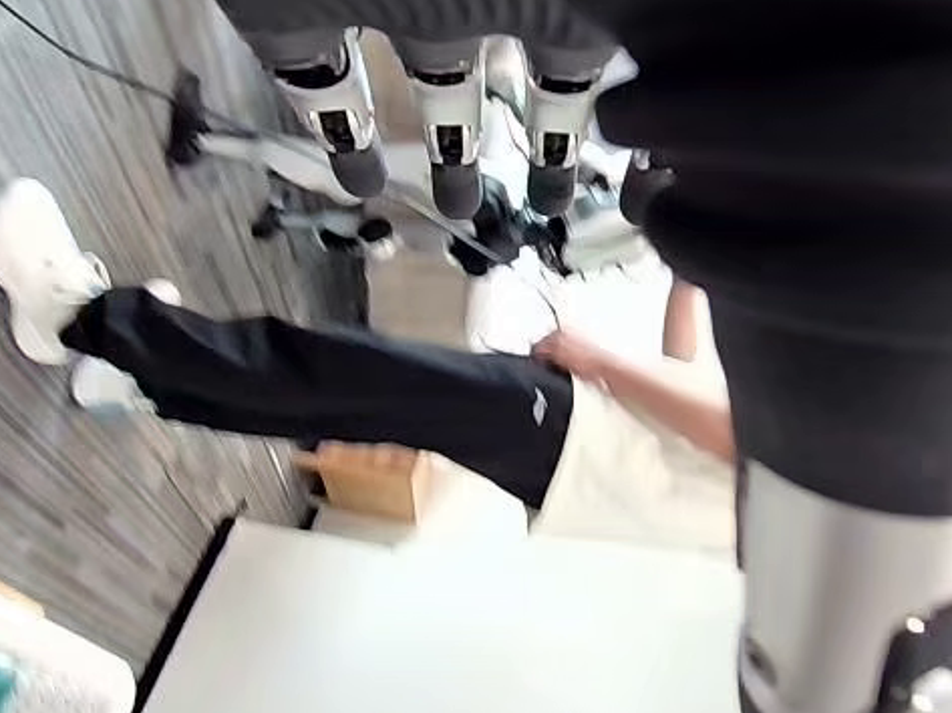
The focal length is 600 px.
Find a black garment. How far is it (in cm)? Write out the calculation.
Location: (254, 375)
Edge pixels: (72, 322), (562, 439)
Apparent span = sqrt((562 - 72)^2 + (439 - 322)^2) = 504 px
True span ≈ 74.8 cm
Depth = focal length * true span / apparent span = 600 * 74.8 / 504 = 89.0 cm
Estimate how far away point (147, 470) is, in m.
1.279
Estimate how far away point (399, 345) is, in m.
0.851
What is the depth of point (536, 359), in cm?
89.1
